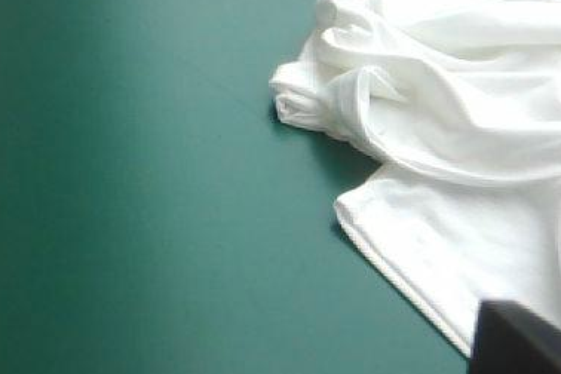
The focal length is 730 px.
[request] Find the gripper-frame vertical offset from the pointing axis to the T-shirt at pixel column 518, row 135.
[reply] Down 6.2 cm
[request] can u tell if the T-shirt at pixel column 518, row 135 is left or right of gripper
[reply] Right
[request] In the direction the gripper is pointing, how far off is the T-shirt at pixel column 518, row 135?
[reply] Roughly 28.6 cm
